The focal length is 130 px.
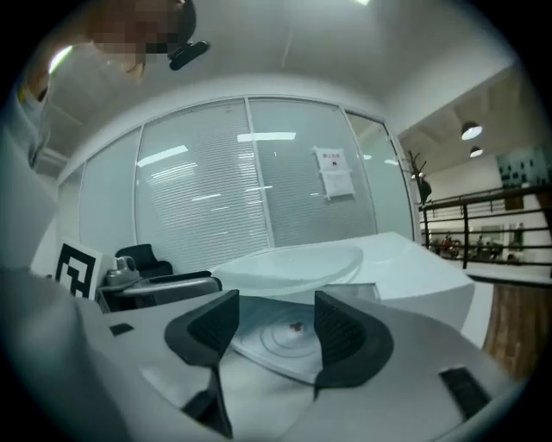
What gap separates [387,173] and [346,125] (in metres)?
0.760

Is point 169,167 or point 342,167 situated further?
point 342,167

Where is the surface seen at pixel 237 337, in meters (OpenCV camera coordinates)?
(-0.109, 0.314, 0.298)

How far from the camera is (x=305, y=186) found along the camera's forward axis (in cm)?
101.5

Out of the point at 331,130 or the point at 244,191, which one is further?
the point at 331,130

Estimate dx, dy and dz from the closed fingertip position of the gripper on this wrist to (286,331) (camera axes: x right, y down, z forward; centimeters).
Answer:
(3.7, 24.2, 20.4)

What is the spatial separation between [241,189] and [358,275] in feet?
3.043

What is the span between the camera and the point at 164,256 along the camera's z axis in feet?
2.619

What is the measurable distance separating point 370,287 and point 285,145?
1.165 m

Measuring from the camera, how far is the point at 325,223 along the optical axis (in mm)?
1029

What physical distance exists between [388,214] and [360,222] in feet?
1.678

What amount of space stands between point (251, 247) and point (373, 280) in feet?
2.812

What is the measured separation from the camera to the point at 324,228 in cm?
102.6

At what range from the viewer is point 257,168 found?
95.2 centimetres

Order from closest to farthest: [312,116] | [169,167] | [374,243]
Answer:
[374,243] → [169,167] → [312,116]

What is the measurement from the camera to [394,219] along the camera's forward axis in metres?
1.230

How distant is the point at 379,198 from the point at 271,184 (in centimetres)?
117.9

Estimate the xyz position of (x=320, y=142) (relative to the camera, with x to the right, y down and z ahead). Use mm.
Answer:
(410, -774, 1060)

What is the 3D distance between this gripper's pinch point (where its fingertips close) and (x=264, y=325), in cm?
35.4

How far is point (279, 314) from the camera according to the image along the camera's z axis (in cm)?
39.0

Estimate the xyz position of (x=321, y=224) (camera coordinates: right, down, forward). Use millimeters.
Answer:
(363, -11, 1022)

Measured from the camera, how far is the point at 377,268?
138 mm

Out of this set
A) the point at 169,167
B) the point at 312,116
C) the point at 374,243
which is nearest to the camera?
the point at 374,243

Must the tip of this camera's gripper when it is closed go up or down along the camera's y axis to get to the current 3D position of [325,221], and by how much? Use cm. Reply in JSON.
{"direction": "up", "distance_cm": 9.2}

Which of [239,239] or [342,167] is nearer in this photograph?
[239,239]

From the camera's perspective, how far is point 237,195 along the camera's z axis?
921mm

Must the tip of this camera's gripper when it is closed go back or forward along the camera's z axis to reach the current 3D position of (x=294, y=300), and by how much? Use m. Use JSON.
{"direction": "forward", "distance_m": 0.055}
